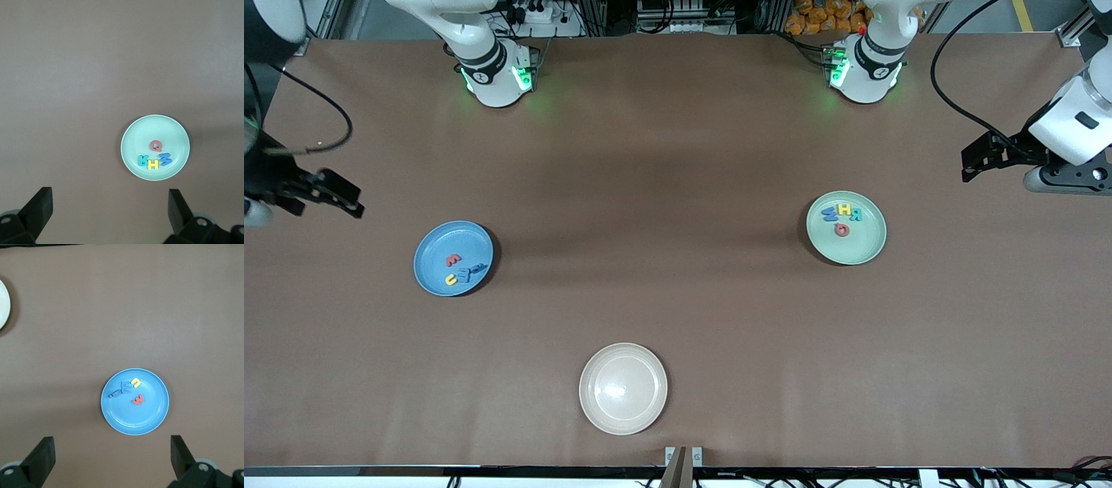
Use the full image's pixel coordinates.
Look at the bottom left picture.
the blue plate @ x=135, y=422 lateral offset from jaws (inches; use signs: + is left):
-1.7
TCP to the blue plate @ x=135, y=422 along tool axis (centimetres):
40.9
